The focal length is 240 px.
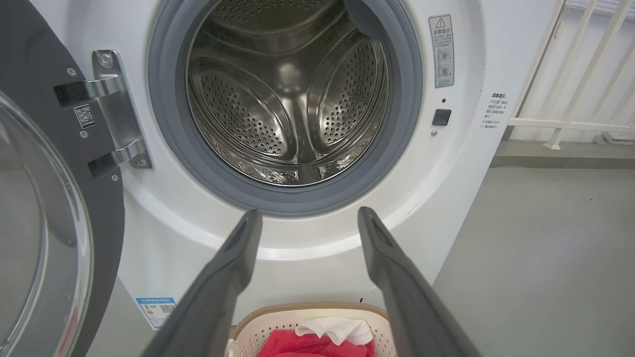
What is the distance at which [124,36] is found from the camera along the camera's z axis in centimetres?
24.9

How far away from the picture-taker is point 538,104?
1.208 m

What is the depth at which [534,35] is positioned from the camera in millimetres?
253

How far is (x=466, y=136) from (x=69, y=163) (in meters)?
0.453

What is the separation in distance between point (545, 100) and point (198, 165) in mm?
1646

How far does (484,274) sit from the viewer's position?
0.756 m

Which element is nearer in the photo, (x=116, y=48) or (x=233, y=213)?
(x=116, y=48)

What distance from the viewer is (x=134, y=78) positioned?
0.271 metres

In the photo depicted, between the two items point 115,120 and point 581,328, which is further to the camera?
point 581,328

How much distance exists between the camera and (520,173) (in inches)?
50.58

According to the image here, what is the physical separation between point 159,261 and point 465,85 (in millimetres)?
515

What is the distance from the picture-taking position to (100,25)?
0.775 ft

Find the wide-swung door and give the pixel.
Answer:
(30,60)

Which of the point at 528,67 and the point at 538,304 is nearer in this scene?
the point at 528,67

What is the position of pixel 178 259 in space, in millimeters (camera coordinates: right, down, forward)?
(-226, 112, 385)

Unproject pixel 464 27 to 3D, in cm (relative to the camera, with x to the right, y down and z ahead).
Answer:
(16.6, -18.5, 26.6)

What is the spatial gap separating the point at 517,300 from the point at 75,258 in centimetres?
98.4

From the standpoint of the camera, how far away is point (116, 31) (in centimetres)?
24.4
